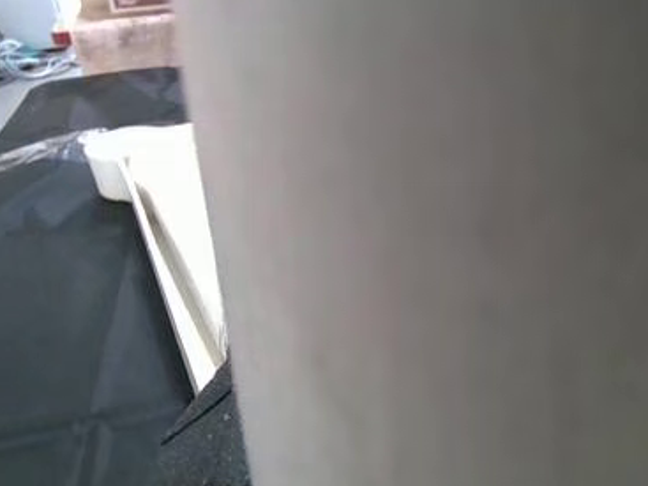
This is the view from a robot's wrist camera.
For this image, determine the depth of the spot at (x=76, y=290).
402 mm
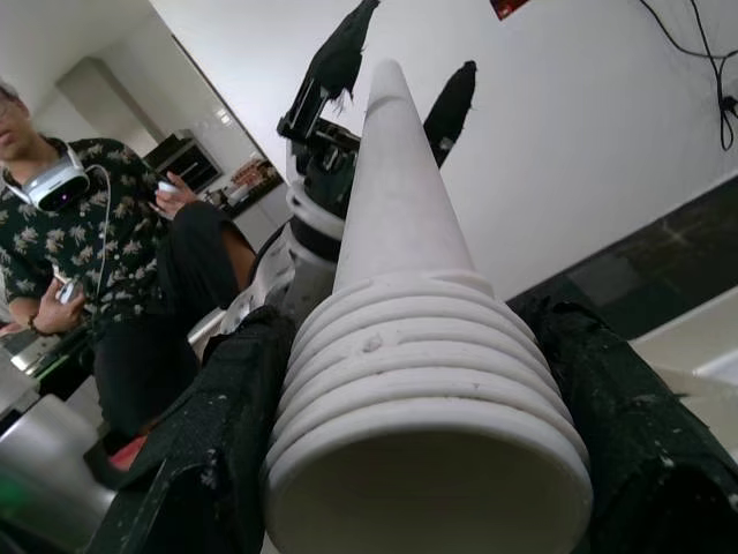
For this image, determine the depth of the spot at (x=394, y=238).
103 mm
